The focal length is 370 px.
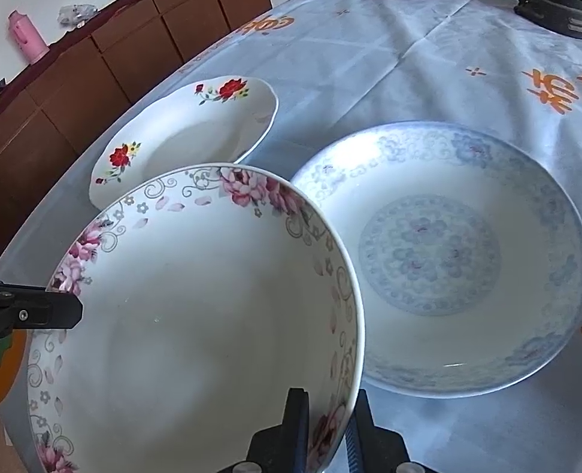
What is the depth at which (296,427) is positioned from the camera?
90 millimetres

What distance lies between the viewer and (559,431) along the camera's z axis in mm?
126

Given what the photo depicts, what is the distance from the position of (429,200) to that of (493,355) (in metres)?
0.107

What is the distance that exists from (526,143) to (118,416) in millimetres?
328

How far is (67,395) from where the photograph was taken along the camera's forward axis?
153 millimetres

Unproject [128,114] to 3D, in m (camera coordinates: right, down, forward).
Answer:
(-0.209, -0.165, 0.426)

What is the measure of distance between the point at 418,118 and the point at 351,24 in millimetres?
244

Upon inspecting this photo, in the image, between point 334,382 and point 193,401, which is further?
point 193,401

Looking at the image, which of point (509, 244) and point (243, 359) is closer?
point (243, 359)

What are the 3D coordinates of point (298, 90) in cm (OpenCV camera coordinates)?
(0.5, -14.5, 34.5)

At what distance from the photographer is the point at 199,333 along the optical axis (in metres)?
0.163

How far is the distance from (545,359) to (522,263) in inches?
2.78

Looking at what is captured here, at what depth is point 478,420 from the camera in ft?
0.470

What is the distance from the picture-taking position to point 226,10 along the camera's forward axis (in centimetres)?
199.1

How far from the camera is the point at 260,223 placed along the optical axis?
0.552ft

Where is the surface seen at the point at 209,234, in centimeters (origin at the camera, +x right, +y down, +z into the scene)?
(-4.1, -0.2, 18.1)

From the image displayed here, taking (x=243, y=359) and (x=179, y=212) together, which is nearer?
(x=243, y=359)

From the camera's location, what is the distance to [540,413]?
0.444 feet

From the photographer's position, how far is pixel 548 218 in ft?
0.584

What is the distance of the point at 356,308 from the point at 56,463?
6.25 inches

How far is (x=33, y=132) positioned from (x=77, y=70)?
0.363m

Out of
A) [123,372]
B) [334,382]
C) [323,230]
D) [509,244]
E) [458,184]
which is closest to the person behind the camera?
[334,382]

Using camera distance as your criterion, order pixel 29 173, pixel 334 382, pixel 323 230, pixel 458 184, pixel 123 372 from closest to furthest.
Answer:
pixel 334 382 < pixel 323 230 < pixel 123 372 < pixel 458 184 < pixel 29 173
